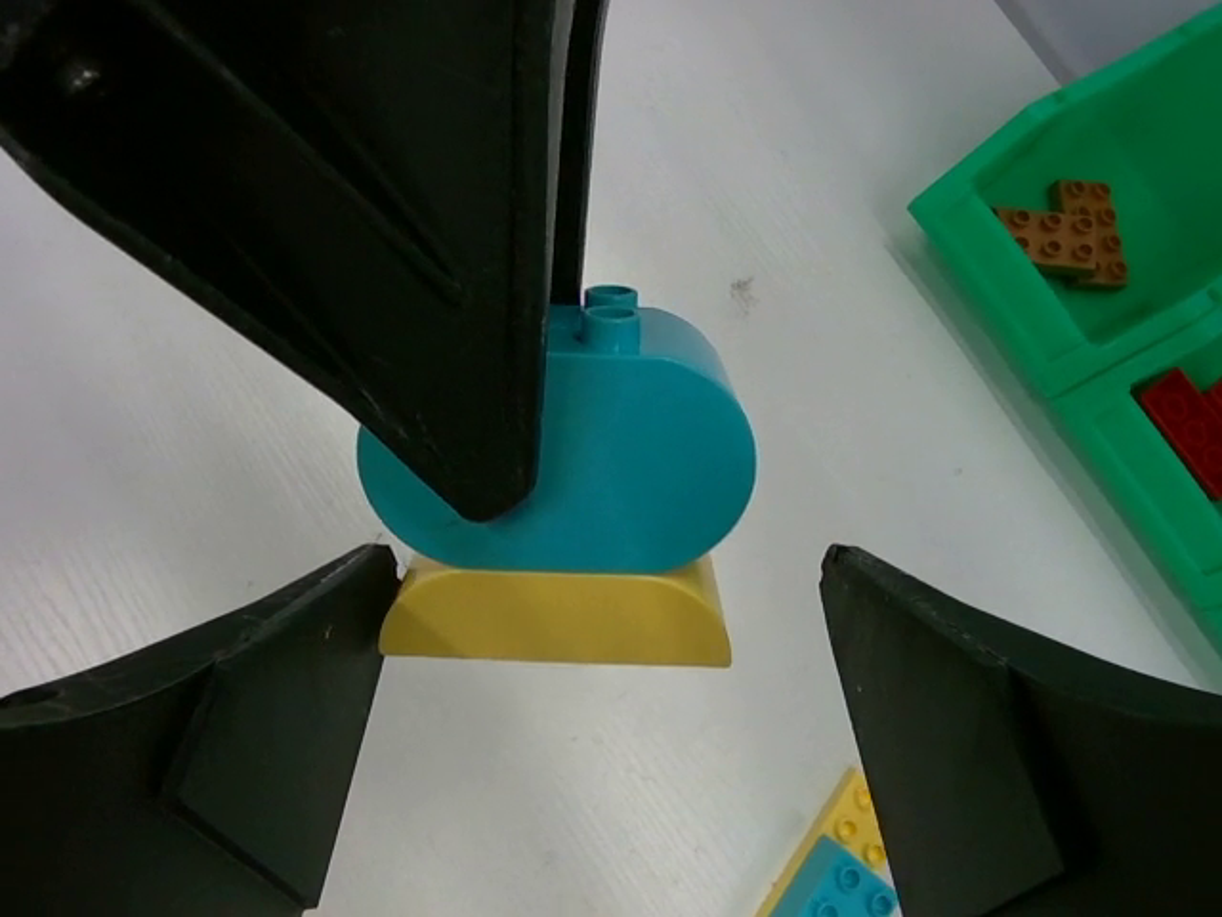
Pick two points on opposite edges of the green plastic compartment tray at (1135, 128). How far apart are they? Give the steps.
Physical span ≈ 12.0 cm
Edge pixels: (1057, 93), (1184, 326)
Span in the image = √((1184 − 1057)² + (326 − 93)²) = 265 px
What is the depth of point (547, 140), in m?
0.082
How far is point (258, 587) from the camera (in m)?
0.310
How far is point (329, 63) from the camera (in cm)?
7.8
